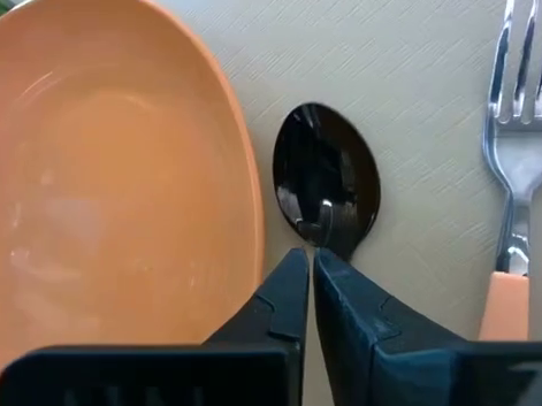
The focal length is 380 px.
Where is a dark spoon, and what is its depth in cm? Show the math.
Location: (325, 183)
Edge pixels: (297, 233), (351, 125)
Size in pixels = √((351 − 297)² + (233 − 125)²) = 121 px
Physical size ≈ 4.6 cm
Depth = focal length × physical size ÷ size in pixels = 380 × 4.6 ÷ 121 = 14.4 cm
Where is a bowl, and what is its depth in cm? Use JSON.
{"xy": [122, 196], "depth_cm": 18.4}
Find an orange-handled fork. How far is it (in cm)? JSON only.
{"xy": [523, 127], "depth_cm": 12.7}
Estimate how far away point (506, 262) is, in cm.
12.2
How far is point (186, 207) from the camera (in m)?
0.169
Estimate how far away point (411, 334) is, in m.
0.062
